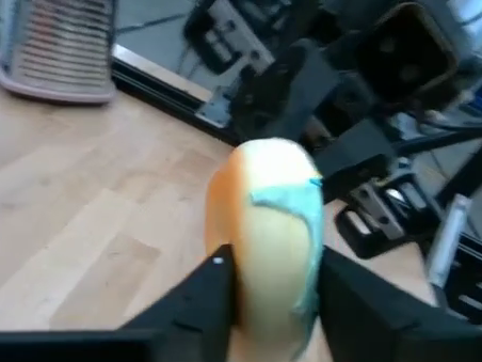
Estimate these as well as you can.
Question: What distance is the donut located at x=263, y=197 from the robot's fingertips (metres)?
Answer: 0.024 m

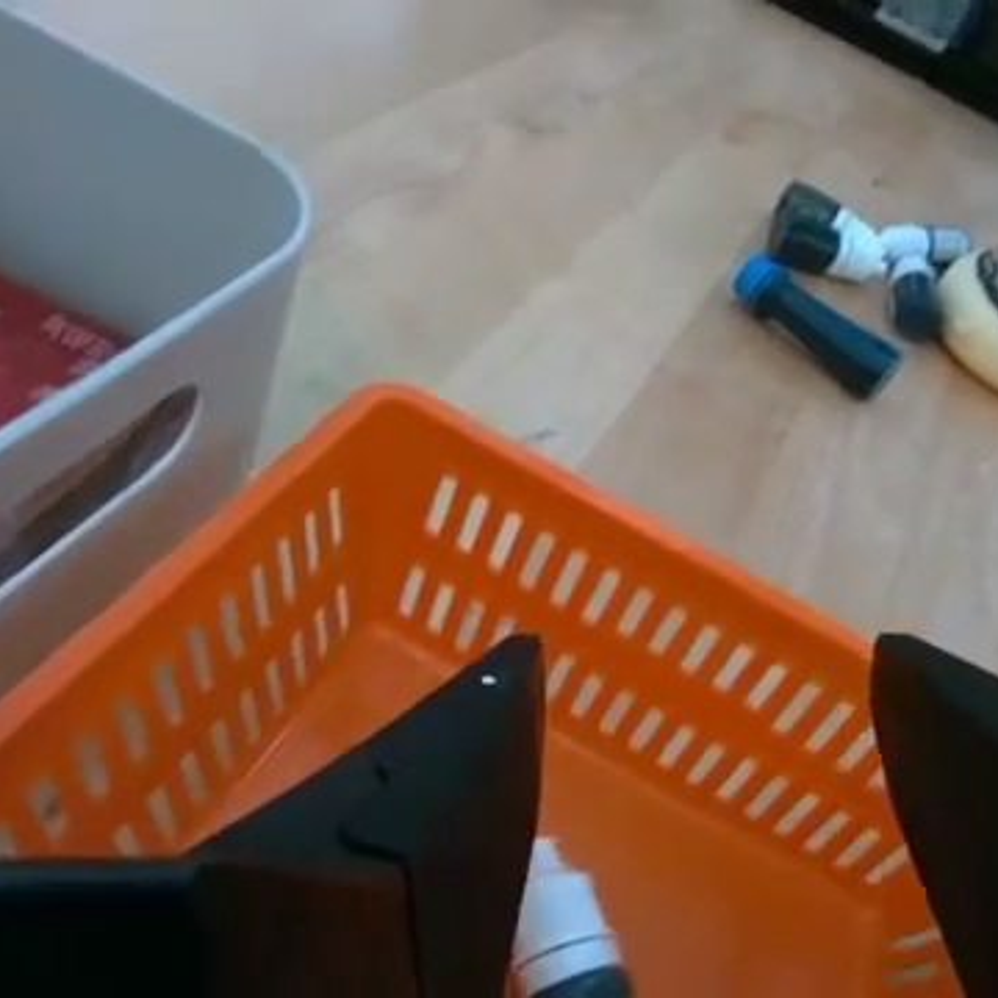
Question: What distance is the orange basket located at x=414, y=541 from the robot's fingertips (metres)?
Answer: 0.086 m

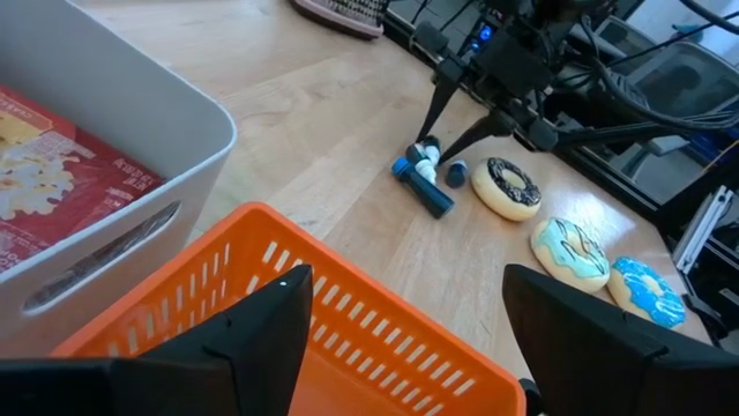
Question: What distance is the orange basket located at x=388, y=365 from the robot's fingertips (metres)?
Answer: 0.097 m

